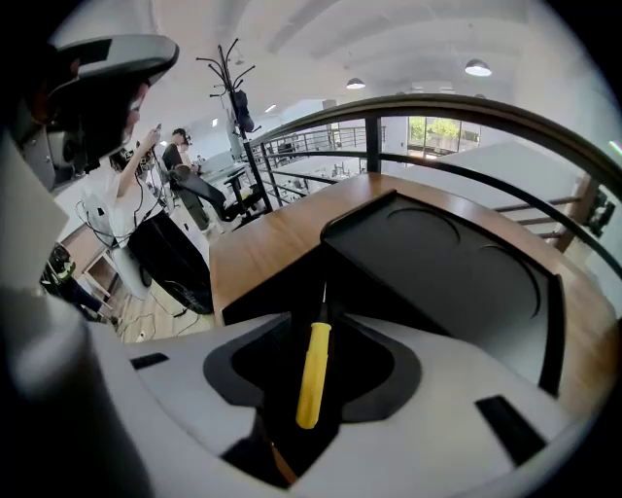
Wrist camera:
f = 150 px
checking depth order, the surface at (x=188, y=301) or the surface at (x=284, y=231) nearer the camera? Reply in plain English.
Looking at the surface at (x=188, y=301) and the surface at (x=284, y=231), what sits nearer the lens is the surface at (x=284, y=231).

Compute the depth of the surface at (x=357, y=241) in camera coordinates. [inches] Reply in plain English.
The range from the camera to the surface at (x=357, y=241) is 5.6 inches.

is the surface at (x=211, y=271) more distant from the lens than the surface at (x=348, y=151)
No.

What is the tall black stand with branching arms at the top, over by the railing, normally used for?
It is normally used for hanging coats, hats and bags.

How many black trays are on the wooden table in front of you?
There is one black tray on the table.

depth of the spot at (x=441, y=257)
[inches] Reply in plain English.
The spot at (x=441, y=257) is at a depth of 4.2 inches.

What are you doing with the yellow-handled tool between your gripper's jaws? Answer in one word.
Holding

